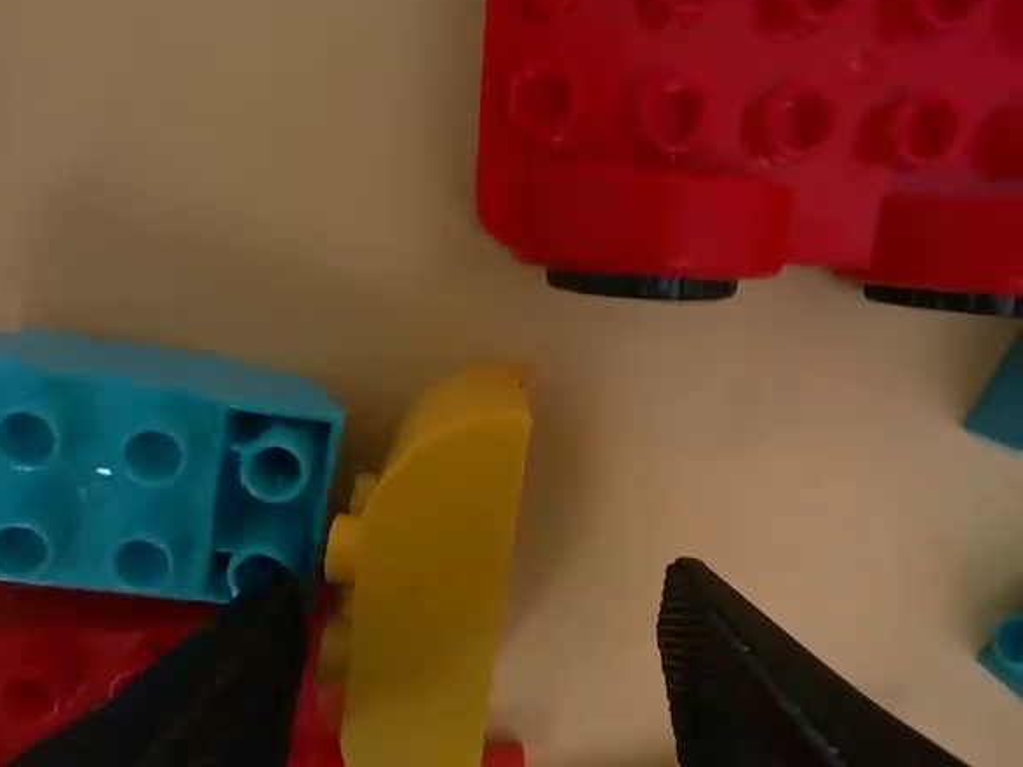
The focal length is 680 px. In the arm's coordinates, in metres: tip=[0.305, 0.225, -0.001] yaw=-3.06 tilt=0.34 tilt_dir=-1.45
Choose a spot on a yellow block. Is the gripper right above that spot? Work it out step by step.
Yellow block: pixel (434, 600)
Going straight down, the gripper lands at: (484, 602)
Gap right in the picture ≈ -0.007 m
Gap up in the picture ≈ 0.004 m
Picture right, in the arm's axes = (cos(yaw), sin(yaw)) = (cos(-3.06), sin(-3.06)) = (-0.997, -0.082)
Picture up, in the arm's axes = (-sin(yaw), cos(yaw)) = (0.082, -0.997)
Move = gap right × picture right + gap up × picture up = -0.007 × (-0.997, -0.082) + 0.004 × (0.082, -0.997) = (0.007, -0.003) m
New position = tip + move = (0.305, 0.225) + (0.007, -0.003) = (0.312, 0.222) m
Distance to move = √(0.007² + (-0.003)²) = 0.008 m
Lined up (within 0.02 m)? 0.008 < 0.02, so yes
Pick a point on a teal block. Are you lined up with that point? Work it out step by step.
Teal block: pixel (120, 480)
Going straight down, the gripper lands at: (484, 602)
Gap right in the picture ≈ -0.048 m
Gap up in the picture ≈ 0.019 m
Picture right, in the arm's axes = (cos(yaw), sin(yaw)) = (cos(-3.06), sin(-3.06)) = (-0.997, -0.082)
Picture up, in the arm's axes = (-sin(yaw), cos(yaw)) = (0.082, -0.997)
Move = gap right × picture right + gap up × picture up = -0.048 × (-0.997, -0.082) + 0.019 × (0.082, -0.997) = (0.049, -0.015) m
New position = tip + move = (0.305, 0.225) + (0.049, -0.015) = (0.354, 0.210) m
Distance to move = √(0.049² + (-0.015)²) = 0.051 m
Lined up (within 0.02 m)? 0.051 ≥ 0.02, so no
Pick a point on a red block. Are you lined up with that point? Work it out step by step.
Red block: pixel (14, 682)
Going straight down, the gripper lands at: (484, 602)
Gap right in the picture ≈ -0.065 m
Gap up in the picture ≈ -0.011 m
Picture right, in the arm's axes = (cos(yaw), sin(yaw)) = (cos(-3.06), sin(-3.06)) = (-0.997, -0.082)
Picture up, in the arm's axes = (-sin(yaw), cos(yaw)) = (0.082, -0.997)
Move = gap right × picture right + gap up × picture up = -0.065 × (-0.997, -0.082) + (-0.011) × (0.082, -0.997) = (0.064, 0.016) m
New position = tip + move = (0.305, 0.225) + (0.064, 0.016) = (0.369, 0.241) m
Distance to move = √(0.064² + 0.016²) = 0.066 m
Lined up (within 0.02 m)? 0.066 ≥ 0.02, so no
